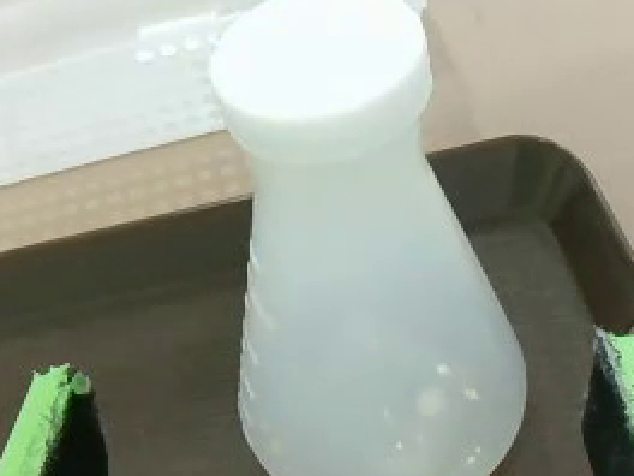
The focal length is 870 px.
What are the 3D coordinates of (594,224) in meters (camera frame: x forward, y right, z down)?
(0.343, 0.113, -0.004)

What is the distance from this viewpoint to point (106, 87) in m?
0.410

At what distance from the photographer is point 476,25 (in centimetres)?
47.6

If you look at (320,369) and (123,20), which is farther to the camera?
(123,20)

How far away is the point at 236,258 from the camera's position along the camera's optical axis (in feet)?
1.247

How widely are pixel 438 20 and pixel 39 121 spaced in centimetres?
22.8

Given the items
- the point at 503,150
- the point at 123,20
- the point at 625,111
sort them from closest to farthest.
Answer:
the point at 503,150
the point at 625,111
the point at 123,20

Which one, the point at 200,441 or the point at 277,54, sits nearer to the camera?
the point at 277,54

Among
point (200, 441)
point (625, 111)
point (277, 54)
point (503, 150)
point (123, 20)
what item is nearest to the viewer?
point (277, 54)

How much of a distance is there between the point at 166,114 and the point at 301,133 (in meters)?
0.269

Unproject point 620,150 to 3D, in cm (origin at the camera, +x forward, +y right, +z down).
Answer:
(39.5, 14.4, -4.0)

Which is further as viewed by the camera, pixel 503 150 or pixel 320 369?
pixel 503 150

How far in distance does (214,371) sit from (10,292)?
0.107 m

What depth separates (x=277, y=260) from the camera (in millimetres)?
214

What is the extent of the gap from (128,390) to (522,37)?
10.99 inches

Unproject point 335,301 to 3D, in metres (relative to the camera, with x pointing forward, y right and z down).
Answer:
(0.214, 0.004, 0.016)

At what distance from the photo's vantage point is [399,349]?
0.739ft

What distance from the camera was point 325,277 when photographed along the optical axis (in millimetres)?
209

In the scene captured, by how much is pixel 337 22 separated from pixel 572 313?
19.0 cm

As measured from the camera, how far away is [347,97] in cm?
18.3

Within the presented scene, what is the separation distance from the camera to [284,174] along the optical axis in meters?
0.193

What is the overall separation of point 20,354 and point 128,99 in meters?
0.136

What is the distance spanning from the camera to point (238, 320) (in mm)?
366
